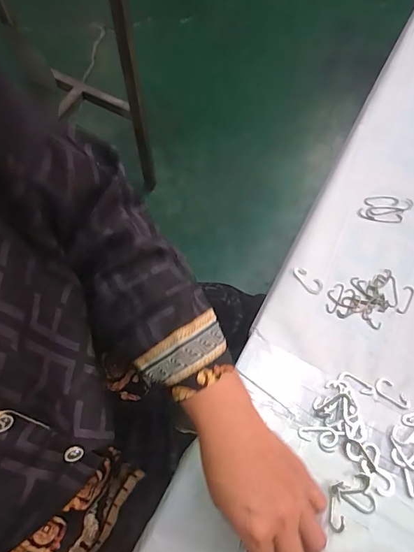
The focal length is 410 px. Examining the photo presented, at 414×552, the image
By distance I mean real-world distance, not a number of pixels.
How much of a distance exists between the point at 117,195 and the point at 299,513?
0.277 metres

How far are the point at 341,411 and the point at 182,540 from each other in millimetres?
187

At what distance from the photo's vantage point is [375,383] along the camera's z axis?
0.408 meters

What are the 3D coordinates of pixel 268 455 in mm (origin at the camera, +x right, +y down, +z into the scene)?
(47, 138, 307)

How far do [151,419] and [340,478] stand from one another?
0.233m

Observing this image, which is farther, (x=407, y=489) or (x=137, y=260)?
(x=407, y=489)

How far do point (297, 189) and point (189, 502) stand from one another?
1.246 metres

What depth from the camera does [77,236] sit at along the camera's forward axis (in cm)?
31.7

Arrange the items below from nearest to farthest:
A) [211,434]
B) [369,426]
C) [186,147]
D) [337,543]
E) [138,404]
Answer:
[211,434] → [337,543] → [369,426] → [138,404] → [186,147]

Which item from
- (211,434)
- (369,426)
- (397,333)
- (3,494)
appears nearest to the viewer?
(3,494)

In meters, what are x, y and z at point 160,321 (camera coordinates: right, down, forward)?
(-0.037, 0.037, 0.327)

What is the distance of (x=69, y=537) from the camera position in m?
0.368

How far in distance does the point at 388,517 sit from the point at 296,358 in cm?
16.2

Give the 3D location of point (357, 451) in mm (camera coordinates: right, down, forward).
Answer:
(142, 165, 378)

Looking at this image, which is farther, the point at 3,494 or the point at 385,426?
the point at 385,426

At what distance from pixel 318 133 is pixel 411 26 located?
97.5cm

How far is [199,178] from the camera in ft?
5.028

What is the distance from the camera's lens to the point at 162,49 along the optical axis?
1.654 metres

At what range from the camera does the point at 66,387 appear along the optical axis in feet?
0.995

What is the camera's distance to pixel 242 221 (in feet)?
4.641

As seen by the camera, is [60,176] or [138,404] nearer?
[60,176]

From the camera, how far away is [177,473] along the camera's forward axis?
37.8 centimetres

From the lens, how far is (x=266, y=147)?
159.6 centimetres
